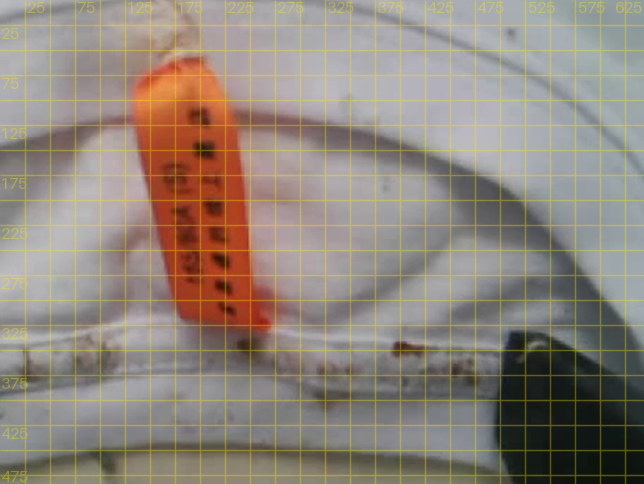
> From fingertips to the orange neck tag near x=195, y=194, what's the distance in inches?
Approx. 1.6 inches.
